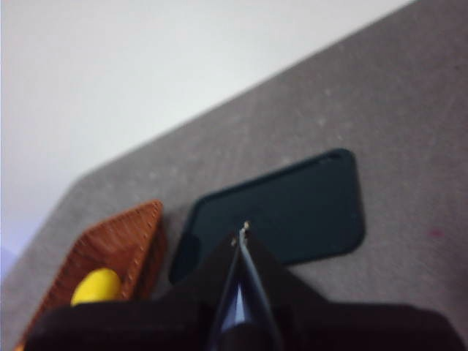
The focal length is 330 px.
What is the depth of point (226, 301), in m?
0.092
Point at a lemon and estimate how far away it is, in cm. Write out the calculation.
Position in the image: (99, 285)
Endpoints: (76, 288), (120, 282)
Size in the image = sqrt((120 - 76)^2 + (288 - 282)^2) = 44 px
Actual size: about 5.9 cm
Depth = focal length * actual size / size in the image = 330 * 5.9 / 44 = 44.3 cm
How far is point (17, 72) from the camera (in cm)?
85.8
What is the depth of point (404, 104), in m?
0.444
